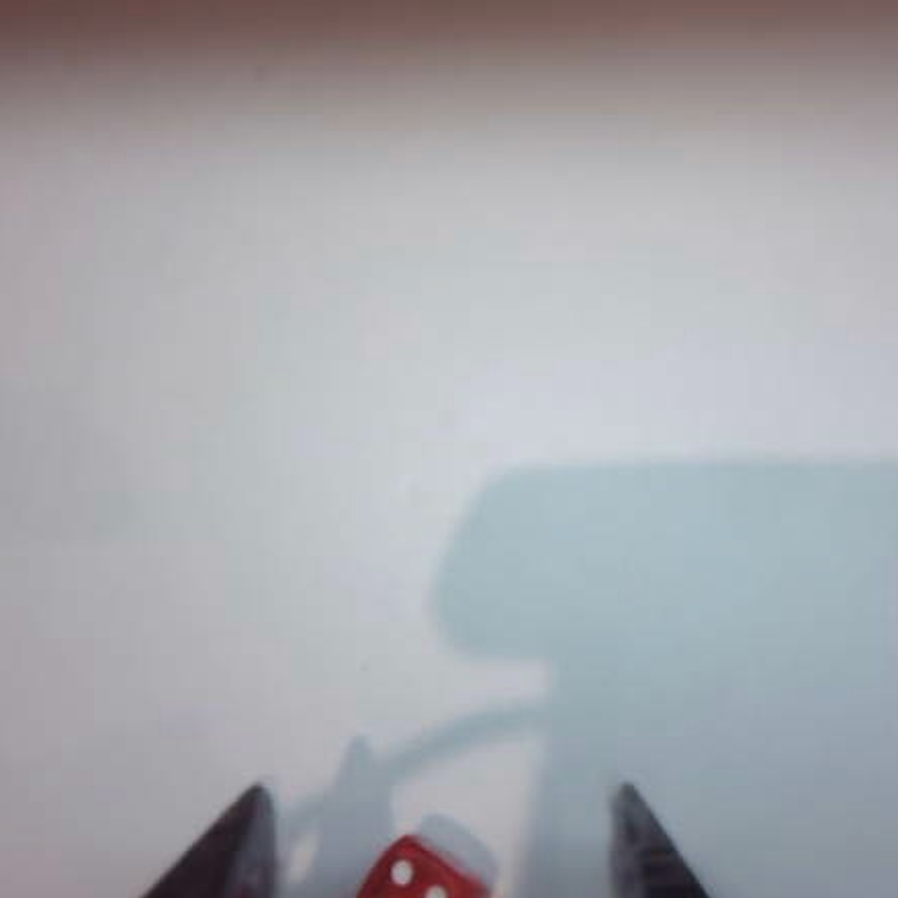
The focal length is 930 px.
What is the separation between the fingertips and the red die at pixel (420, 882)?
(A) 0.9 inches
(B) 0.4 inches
(A) 0.9 inches
